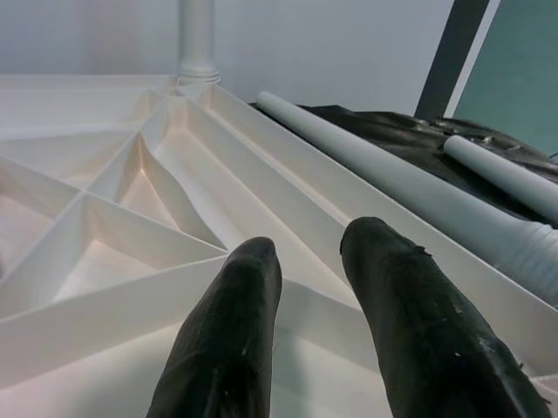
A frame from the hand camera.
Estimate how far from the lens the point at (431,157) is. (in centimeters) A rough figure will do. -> 42 centimeters.
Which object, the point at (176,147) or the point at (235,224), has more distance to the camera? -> The point at (176,147).
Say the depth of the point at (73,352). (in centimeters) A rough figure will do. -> 13 centimeters.
